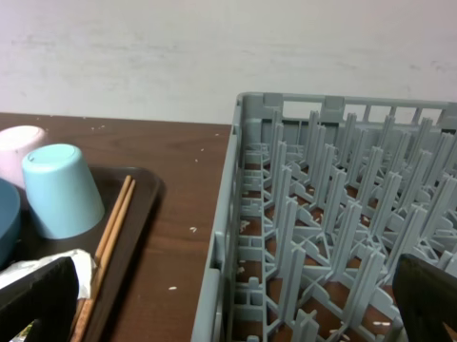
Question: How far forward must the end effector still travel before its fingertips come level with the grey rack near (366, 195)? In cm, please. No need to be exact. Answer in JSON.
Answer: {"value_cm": 26}

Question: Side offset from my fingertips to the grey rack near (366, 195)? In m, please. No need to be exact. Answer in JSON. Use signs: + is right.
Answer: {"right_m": 0.16}

